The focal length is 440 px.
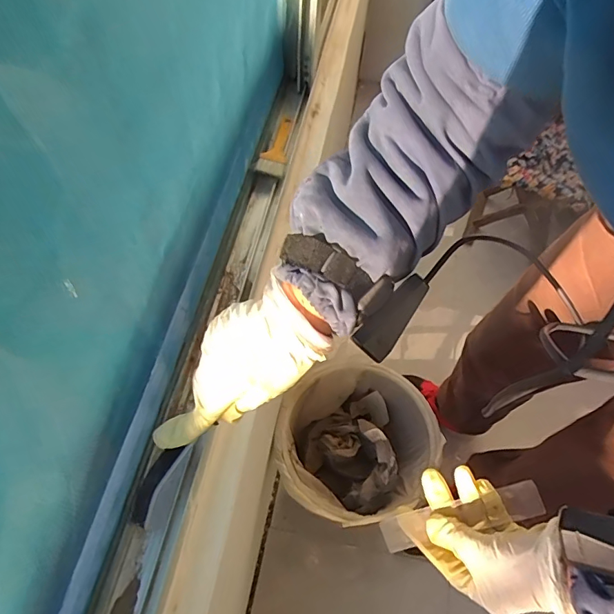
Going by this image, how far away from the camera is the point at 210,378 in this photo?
0.354 m

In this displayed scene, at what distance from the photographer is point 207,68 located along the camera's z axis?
16.34 inches

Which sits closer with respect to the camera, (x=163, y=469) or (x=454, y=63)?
(x=454, y=63)

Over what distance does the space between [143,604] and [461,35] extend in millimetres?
490

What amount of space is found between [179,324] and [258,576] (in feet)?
2.105

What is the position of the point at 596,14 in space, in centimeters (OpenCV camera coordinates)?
(12.0, -12.1, 18.4)

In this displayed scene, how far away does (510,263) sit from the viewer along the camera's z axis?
120.1 centimetres

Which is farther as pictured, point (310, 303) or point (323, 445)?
point (323, 445)

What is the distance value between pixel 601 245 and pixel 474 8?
33.0 cm

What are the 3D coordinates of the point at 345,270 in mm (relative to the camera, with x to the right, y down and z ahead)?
(28, -27, 322)

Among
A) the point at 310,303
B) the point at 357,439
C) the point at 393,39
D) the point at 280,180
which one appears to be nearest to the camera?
the point at 310,303

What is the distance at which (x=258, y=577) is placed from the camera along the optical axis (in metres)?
0.871

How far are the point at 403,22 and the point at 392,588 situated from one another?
5.712 feet

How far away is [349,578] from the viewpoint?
34.87 inches

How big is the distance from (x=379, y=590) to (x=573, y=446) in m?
0.533

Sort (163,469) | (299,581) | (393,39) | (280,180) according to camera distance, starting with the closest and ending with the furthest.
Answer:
(163,469)
(280,180)
(299,581)
(393,39)

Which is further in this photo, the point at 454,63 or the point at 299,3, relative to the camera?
the point at 299,3

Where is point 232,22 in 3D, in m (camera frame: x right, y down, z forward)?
(-0.076, -0.290, 0.453)

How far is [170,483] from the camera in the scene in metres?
0.423

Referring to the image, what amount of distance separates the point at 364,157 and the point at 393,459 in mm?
557

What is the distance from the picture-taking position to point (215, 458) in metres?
0.454

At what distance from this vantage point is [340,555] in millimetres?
905

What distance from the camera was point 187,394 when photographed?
476 millimetres
